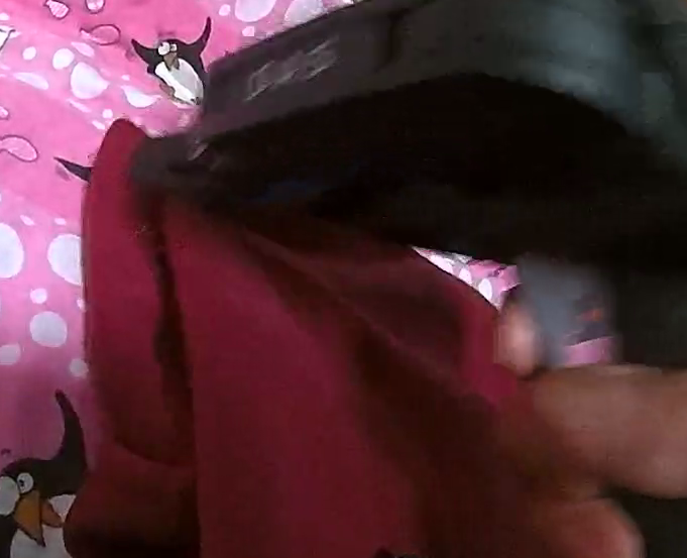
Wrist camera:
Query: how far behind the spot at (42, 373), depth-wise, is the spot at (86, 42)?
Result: about 0.147 m
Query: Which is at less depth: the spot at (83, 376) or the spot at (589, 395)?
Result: the spot at (589, 395)
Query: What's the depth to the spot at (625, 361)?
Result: about 0.104 m
